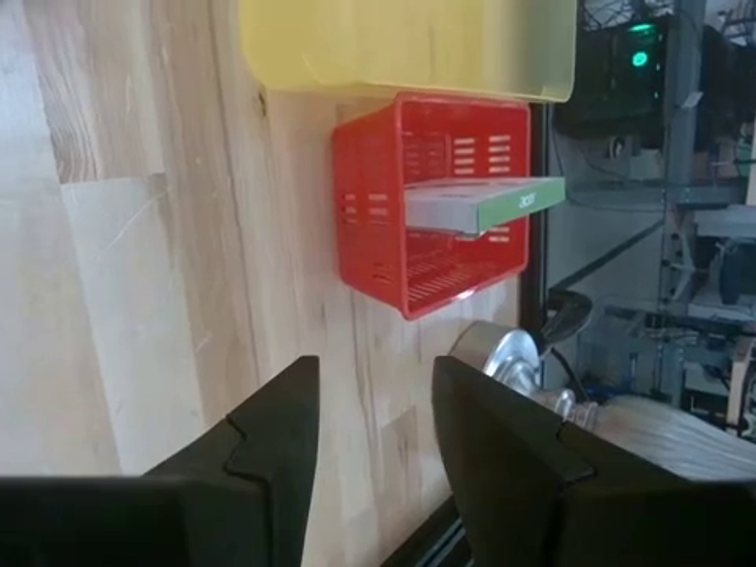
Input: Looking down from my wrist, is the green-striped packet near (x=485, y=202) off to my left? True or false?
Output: False
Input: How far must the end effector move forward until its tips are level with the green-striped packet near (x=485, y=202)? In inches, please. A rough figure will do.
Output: That'd be 6 in.
